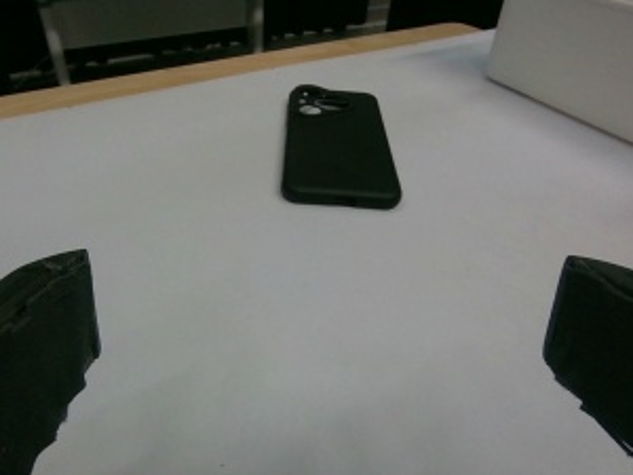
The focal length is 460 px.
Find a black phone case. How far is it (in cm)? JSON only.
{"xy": [338, 174], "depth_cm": 30.2}
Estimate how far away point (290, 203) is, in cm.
28.9
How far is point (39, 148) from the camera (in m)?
0.32
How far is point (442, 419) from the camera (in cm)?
18.5
